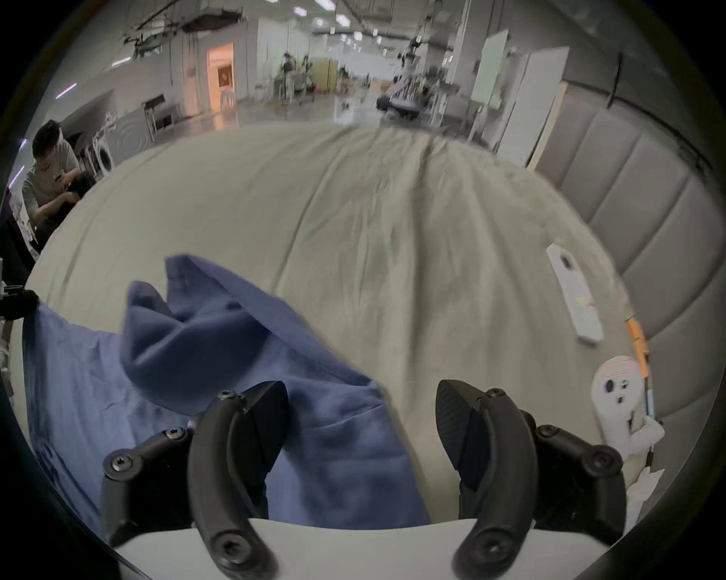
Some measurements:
The image puts pixel [283, 404] at a depth of 9.6 cm.
From the lens, pixel [312, 178] is about 21.3 cm away.
Pixel [319, 111] is at a depth of 221.4 cm.
